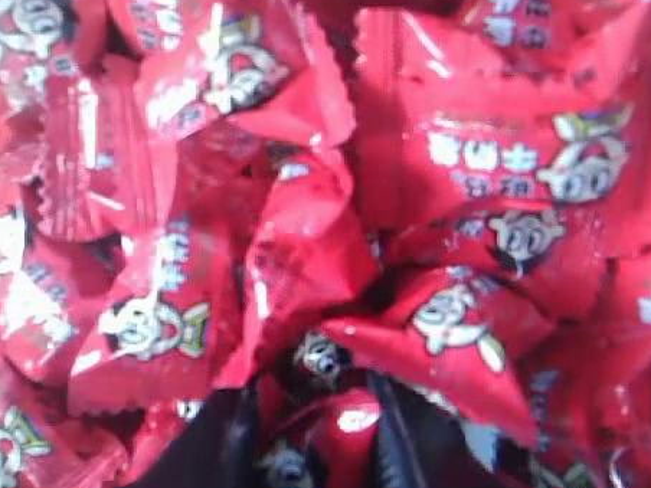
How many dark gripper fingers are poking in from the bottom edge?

There are two dark gripper fingers.

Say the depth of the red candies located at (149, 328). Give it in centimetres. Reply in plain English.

The camera is separated from the red candies located at (149, 328) by 11.5 cm.

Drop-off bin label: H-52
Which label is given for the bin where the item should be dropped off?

Bin H-52

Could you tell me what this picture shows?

A pile of shiny red wrapped candies with a cartoon character and white lettering on them fills the view, with dark gripper tips reaching in at the bottom.

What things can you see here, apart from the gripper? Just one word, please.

Candies

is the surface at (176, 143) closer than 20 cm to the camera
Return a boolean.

true

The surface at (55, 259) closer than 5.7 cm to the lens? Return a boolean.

false

